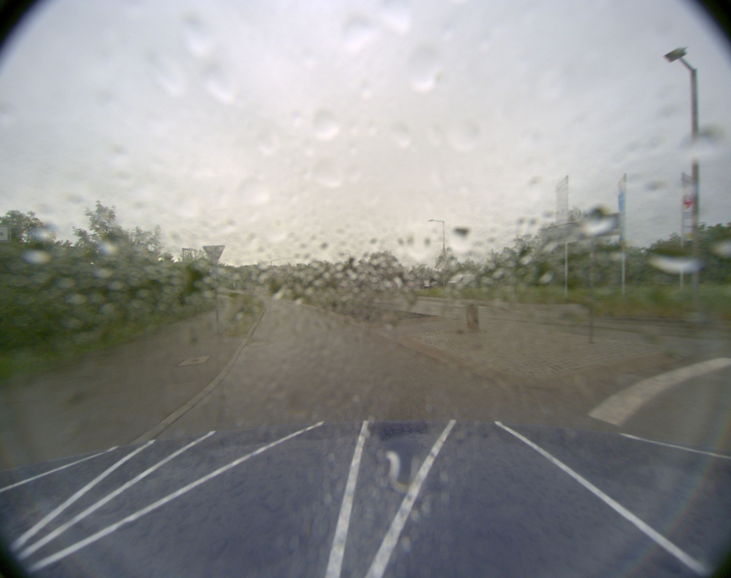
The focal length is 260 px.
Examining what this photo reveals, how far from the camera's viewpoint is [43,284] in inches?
404

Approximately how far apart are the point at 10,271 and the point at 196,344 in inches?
434

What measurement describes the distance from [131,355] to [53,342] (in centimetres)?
226

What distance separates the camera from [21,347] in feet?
22.4

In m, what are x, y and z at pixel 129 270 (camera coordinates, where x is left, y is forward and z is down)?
(12.05, 13.02, -1.09)

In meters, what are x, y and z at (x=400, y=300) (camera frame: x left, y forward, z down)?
(-3.63, 28.29, 0.95)

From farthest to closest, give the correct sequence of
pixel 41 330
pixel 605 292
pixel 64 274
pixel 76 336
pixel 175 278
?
1. pixel 175 278
2. pixel 605 292
3. pixel 64 274
4. pixel 76 336
5. pixel 41 330

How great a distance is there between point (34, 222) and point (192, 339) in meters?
24.1

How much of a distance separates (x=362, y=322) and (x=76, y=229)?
20.2 metres

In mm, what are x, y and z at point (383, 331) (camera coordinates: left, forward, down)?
(-661, 9913, 1536)

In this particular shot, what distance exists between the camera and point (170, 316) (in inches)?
589

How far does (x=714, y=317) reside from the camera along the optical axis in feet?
26.1

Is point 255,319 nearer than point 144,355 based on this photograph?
No

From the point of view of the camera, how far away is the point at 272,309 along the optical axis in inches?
901

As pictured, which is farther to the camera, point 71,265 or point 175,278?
point 175,278

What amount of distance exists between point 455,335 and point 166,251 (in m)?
21.0

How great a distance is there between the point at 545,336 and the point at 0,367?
13.2m

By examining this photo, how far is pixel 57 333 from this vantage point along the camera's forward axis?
25.3 feet

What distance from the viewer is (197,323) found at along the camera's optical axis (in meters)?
13.6

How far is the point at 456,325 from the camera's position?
1026 cm

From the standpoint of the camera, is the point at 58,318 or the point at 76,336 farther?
the point at 76,336

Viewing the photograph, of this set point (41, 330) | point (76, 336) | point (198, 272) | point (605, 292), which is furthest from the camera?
point (198, 272)

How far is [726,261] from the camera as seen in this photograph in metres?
28.6
